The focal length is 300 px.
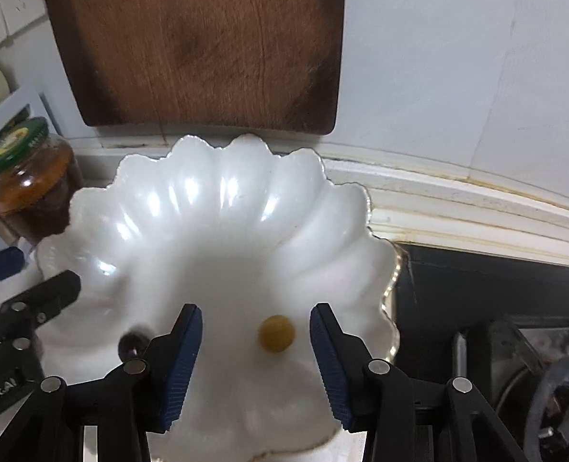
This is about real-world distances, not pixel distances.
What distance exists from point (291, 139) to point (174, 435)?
0.876 feet

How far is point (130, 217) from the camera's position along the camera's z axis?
26.0cm

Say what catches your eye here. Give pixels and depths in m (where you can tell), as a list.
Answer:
- green lid (15, 147): 0.166 m
- small yellow round fruit (276, 332): 0.200 m
- white scalloped shell-shaped dish (222, 208): 0.288 m
- brown wooden board (194, 7): 0.163 m
- stove burner (562, 404)
- small dark round fruit (133, 343): 0.187 m

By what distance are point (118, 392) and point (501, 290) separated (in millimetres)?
320

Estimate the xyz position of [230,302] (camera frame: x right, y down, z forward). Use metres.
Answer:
(-0.044, 0.059, 0.234)

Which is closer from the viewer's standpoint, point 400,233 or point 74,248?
point 74,248

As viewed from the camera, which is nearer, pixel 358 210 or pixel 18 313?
pixel 18 313

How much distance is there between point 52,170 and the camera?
19.8 cm

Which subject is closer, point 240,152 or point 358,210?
point 358,210

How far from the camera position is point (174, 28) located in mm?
176

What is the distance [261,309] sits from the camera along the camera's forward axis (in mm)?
231

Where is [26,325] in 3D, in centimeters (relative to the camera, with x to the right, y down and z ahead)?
(-10.6, 4.0, 8.3)

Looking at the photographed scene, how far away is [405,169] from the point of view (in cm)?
28.6

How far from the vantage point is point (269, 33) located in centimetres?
17.5

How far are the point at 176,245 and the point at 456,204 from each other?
29.6cm

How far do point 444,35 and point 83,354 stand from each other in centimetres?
37.9

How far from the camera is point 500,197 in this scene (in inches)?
10.47

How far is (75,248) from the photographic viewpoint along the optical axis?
21.8cm
